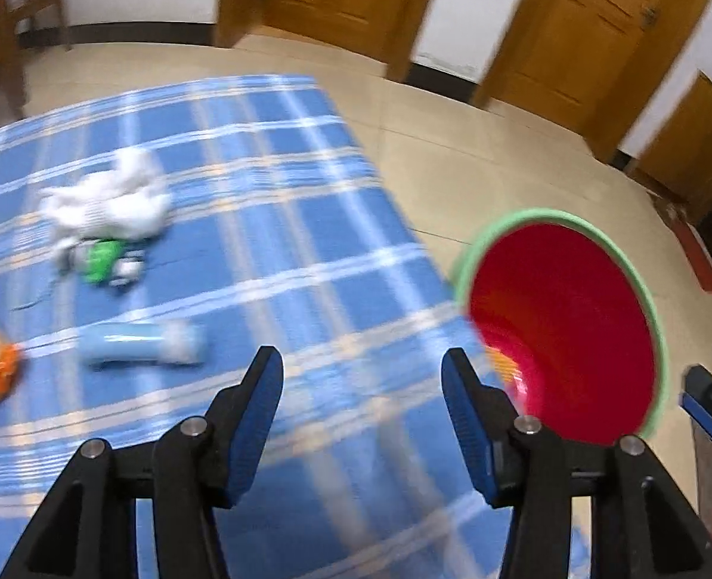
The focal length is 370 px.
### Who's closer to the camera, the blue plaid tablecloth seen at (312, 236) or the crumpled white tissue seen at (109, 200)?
the crumpled white tissue

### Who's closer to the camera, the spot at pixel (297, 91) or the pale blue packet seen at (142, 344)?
the pale blue packet seen at (142, 344)

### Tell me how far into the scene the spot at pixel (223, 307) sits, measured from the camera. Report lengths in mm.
187 millimetres

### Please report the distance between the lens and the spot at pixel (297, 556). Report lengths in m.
0.129 metres

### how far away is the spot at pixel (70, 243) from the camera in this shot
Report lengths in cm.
16.1 centimetres

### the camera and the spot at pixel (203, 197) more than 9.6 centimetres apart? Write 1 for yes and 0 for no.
1

